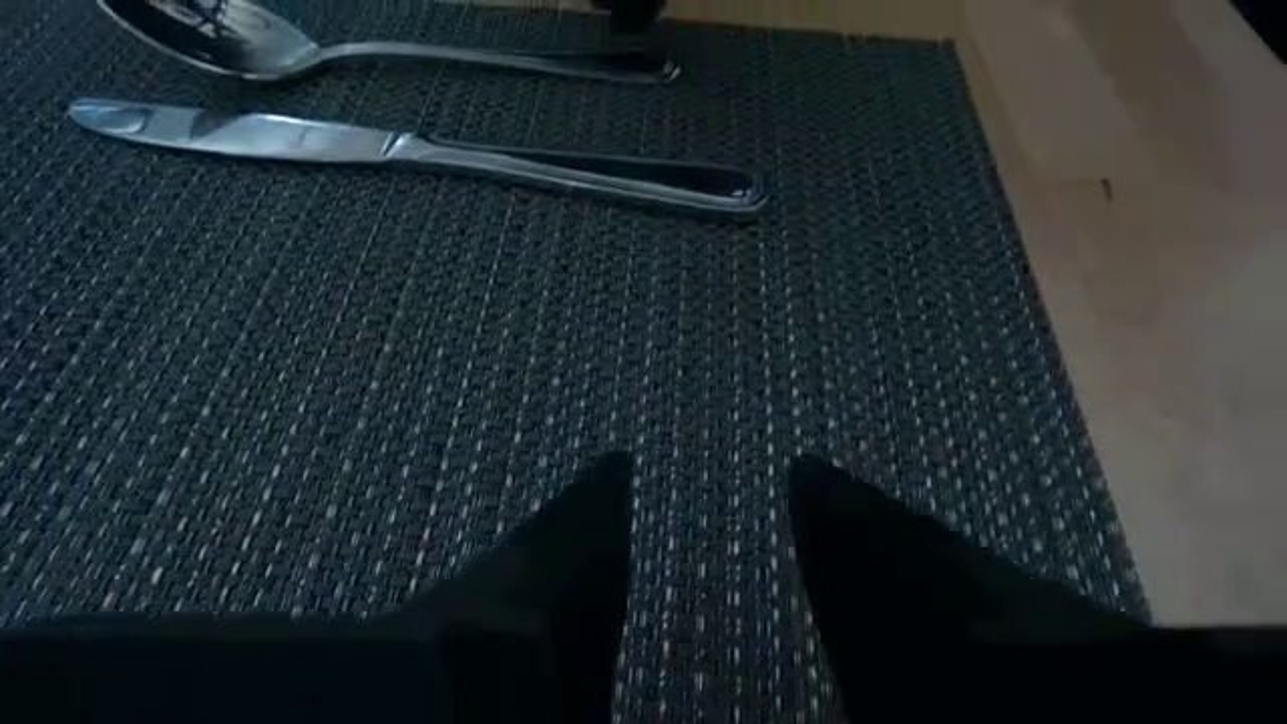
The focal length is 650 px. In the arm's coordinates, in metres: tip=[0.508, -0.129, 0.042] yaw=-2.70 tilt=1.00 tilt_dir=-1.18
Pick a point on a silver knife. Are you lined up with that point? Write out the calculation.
Silver knife: at (698, 188)
Where the gripper would land if it went straight down: (686, 556)
Offset right in the image ≈ 0.007 m
Offset up in the image ≈ 0.108 m
Image right, in the arm's axes = (cos(yaw), sin(yaw)) = (cos(-2.70), sin(-2.70)) = (-0.904, -0.427)
Image up, in the arm's axes = (-sin(yaw), cos(yaw)) = (0.427, -0.904)
Move = offset right · image right + offset up · image up = 0.007 · (-0.904, -0.427) + 0.108 · (0.427, -0.904) = (0.040, -0.101) m
Goal = tip + move = (0.508, -0.129) + (0.040, -0.101) = (0.548, -0.230) m
Length of the move = √(0.040² + (-0.101)²) = 0.109 m
Lined up (within 0.02 m)? 0.109 ≥ 0.02, so no
